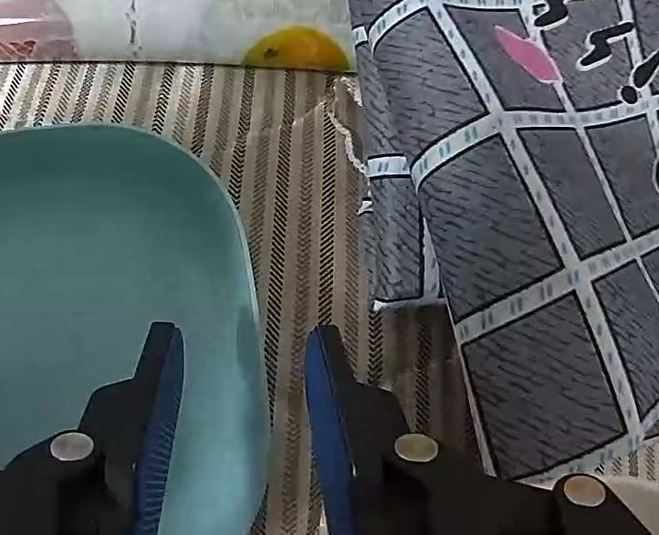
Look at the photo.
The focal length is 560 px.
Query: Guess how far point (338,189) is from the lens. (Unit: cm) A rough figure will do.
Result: I'd estimate 19 cm.
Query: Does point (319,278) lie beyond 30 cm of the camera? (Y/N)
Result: N
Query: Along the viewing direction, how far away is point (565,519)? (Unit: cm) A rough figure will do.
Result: About 7 cm from the camera.
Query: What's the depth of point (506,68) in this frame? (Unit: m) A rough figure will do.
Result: About 0.15 m from the camera.
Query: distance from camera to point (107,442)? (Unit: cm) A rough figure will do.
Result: Roughly 8 cm from the viewpoint.
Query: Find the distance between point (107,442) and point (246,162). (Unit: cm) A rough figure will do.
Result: They're about 13 cm apart.
